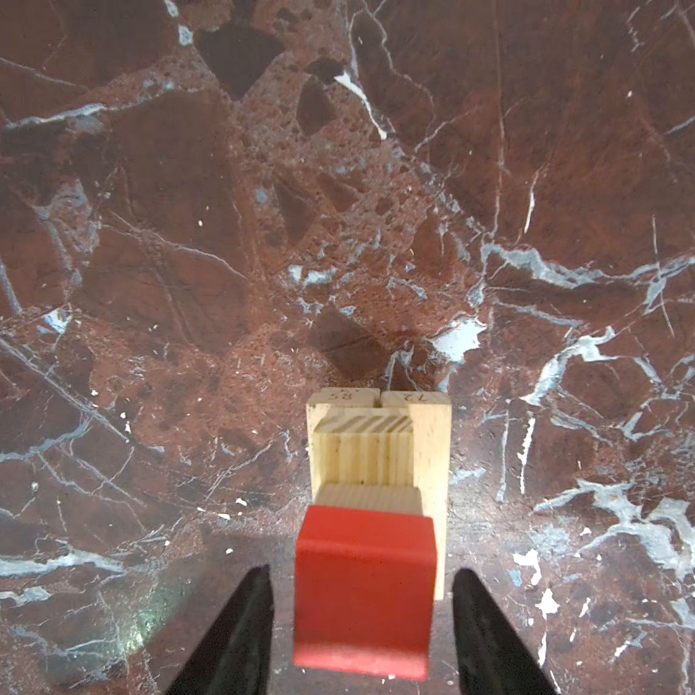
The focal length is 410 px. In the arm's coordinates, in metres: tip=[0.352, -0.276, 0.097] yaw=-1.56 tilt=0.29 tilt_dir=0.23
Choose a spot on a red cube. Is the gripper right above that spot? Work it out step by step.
Red cube: pixel (364, 592)
Spot straight below the gripper: (363, 599)
Gap right in the image ≈ 0.000 m
Gap up in the image ≈ 0.006 m
Image right, in the arm's axes = (cos(yaw), sin(yaw)) = (cos(-1.56), sin(-1.56)) = (0.011, -1.000)
Image up, in the arm's axes = (-sin(yaw), cos(yaw)) = (1.000, 0.011)
Move = gap right × image right + gap up × image up = 0.000 × (0.011, -1.000) + 0.006 × (1.000, 0.011) = (0.006, 0.000) m
New position = tip + move = (0.352, -0.276) + (0.006, 0.000) = (0.358, -0.276) m
Length of the move = √(0.006² + 0.000²) = 0.006 m
Lined up (within 0.02 m)? 0.006 < 0.02, so yes
